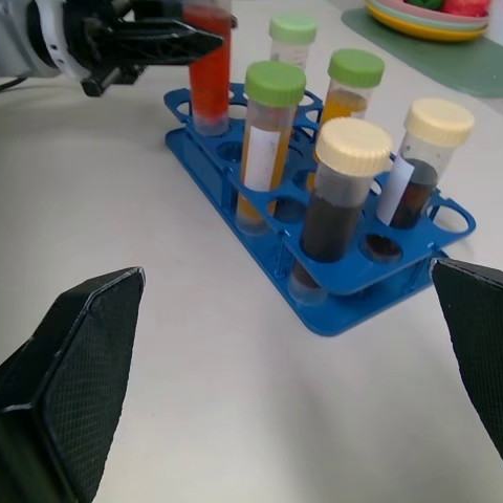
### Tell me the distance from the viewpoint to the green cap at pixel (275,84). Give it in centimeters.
22.4

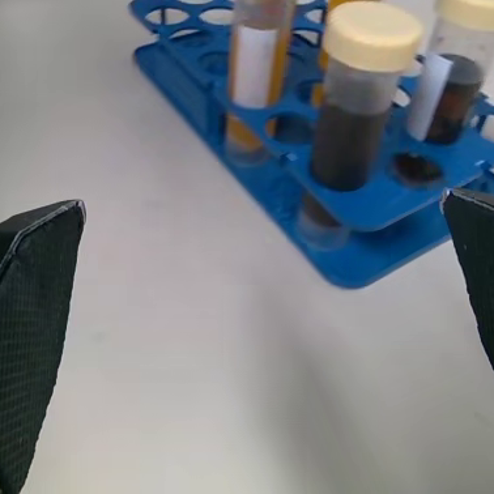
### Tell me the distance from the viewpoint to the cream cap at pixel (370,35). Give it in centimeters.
18.2

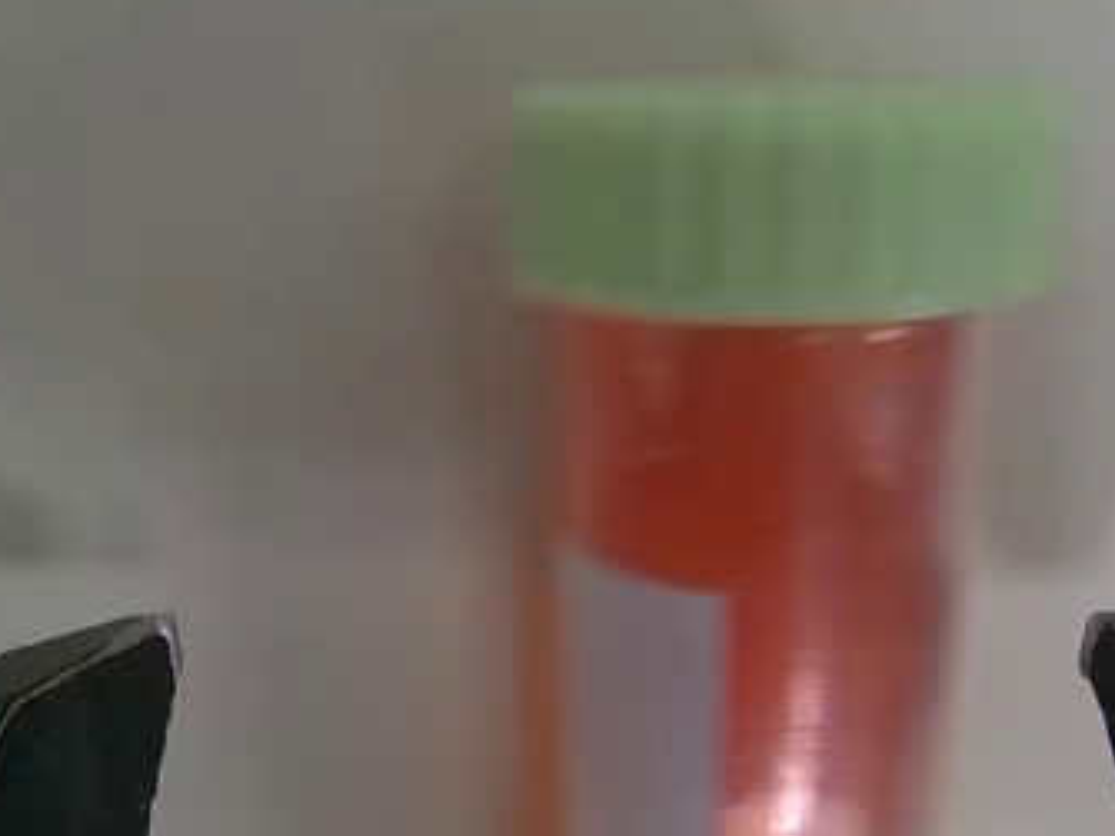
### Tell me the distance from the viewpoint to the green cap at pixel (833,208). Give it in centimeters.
8.4

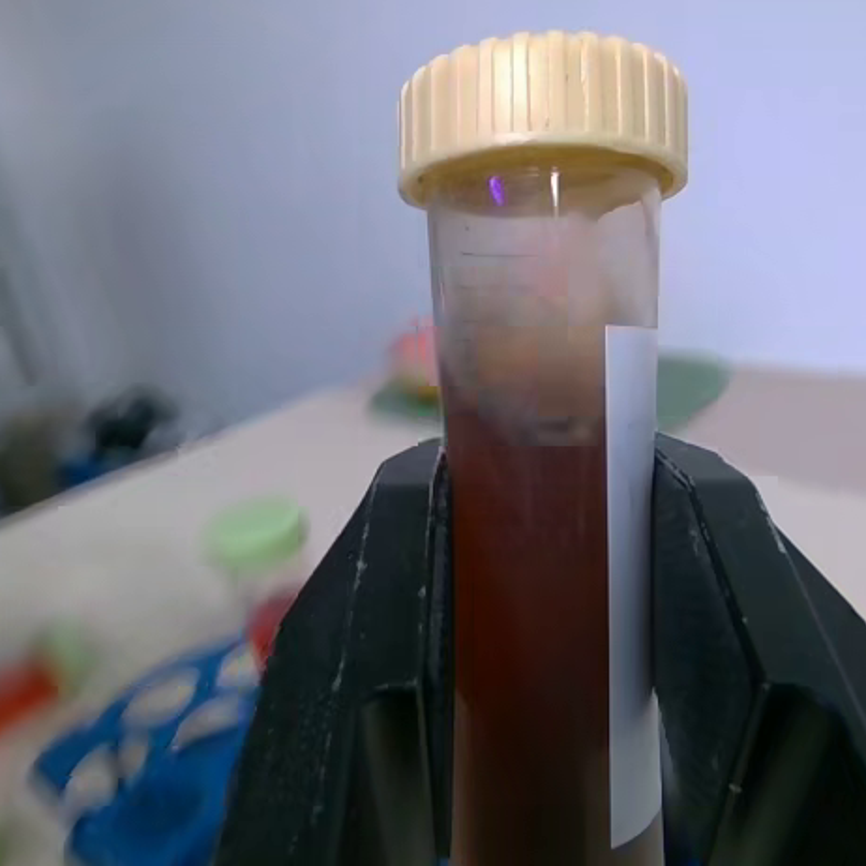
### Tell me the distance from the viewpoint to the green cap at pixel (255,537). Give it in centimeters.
25.6

